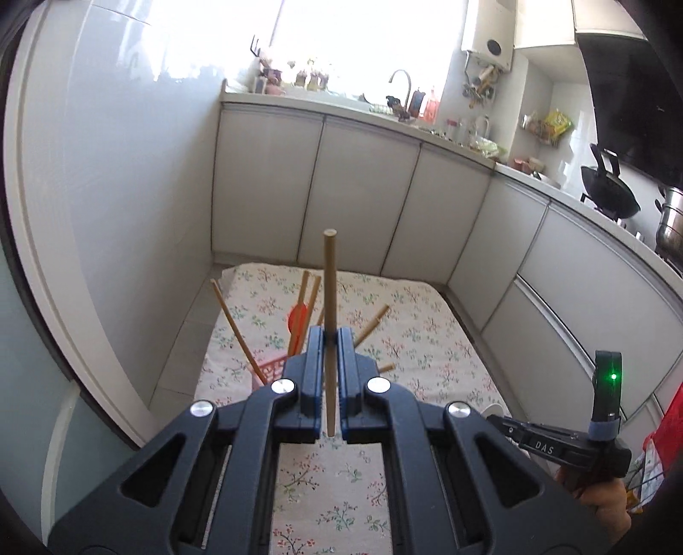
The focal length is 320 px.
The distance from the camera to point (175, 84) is 0.430 m.
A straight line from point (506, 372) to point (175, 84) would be 1.392 m long.
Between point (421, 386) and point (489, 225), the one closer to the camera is point (421, 386).
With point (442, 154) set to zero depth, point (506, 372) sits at -0.137 m.
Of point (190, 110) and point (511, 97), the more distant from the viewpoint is point (511, 97).
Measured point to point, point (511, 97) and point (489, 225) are 0.918 m apart.
